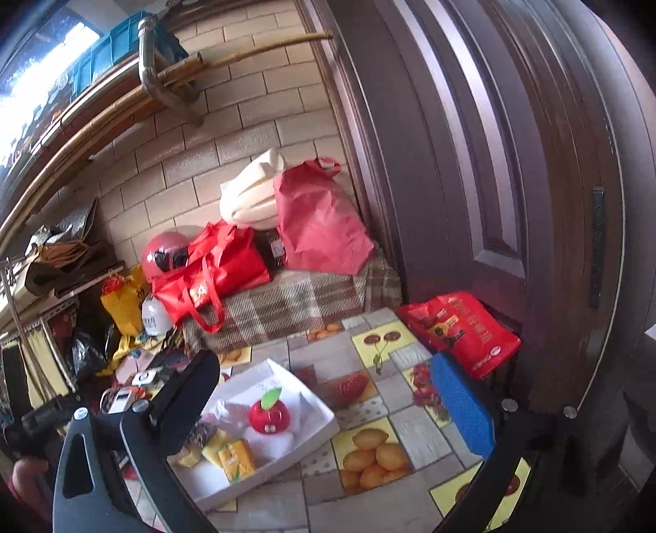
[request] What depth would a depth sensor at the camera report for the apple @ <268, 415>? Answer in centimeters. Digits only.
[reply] 34.4
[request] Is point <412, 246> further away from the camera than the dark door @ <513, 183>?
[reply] yes
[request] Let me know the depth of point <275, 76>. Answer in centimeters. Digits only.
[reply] 85.6
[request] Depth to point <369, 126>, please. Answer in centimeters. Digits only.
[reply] 68.3
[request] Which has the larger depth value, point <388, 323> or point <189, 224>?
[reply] point <189, 224>
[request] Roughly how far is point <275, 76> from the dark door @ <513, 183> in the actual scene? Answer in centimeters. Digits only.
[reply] 104.6
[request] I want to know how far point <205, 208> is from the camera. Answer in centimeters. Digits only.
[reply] 98.7
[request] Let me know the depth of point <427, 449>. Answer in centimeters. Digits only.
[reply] 27.6
